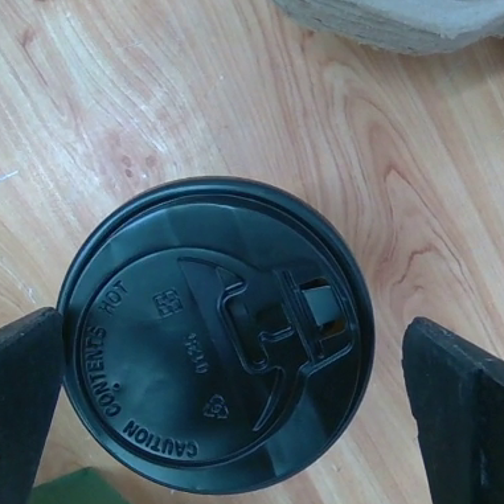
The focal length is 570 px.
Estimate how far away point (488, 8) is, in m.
0.179
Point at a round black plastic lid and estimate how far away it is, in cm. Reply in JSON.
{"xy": [216, 299], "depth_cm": 14.2}
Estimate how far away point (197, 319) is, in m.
0.143
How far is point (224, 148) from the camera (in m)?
0.260
